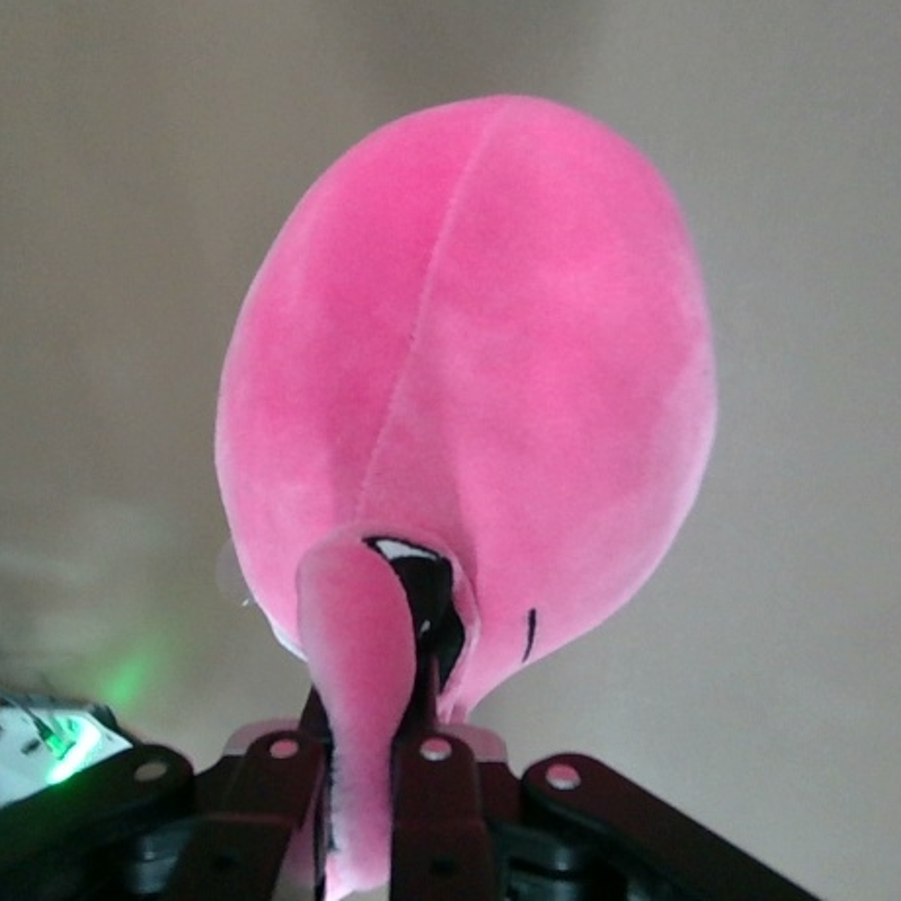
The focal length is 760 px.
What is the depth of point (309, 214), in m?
0.19
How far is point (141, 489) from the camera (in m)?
0.72
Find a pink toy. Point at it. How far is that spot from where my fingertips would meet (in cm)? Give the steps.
Where the fingertips would meet: pixel (377, 726), depth ≈ 16.4 cm
Pink toy: pixel (470, 378), depth ≈ 17.6 cm
Ahead = object depth - fingertip depth = 17.6 - 16.4 = 1.2 cm
Right of the fingertips ≈ 2.1 cm
Down from the fingertips ≈ -7.7 cm
Distance = √(ahead² + right² + down²) = √(1.2² + 2.1² + (-7.7)²) = 8.1 cm
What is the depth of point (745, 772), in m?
0.76
